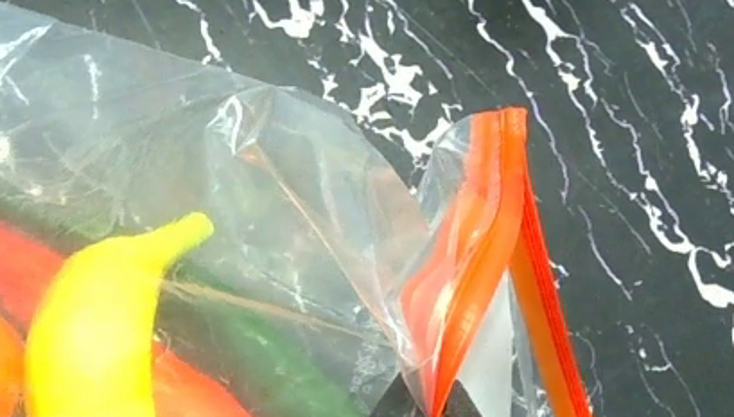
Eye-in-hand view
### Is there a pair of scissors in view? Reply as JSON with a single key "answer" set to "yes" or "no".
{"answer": "no"}

### How far does the yellow banana at [99, 383] lie from the point of view of this shot, in cm? Round it. Say it as you would aloud.
twenty-five centimetres

### If I drew a straight line from the yellow banana at [99, 383] to the spot at pixel [411, 200], how long would it be, in cm? Round it. Say it as you would aloud.
fifteen centimetres

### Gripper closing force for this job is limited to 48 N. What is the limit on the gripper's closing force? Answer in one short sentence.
The closing force is limited to 48 N.

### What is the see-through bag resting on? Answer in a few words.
a dark surface with white veins

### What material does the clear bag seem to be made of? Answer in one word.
Plastic

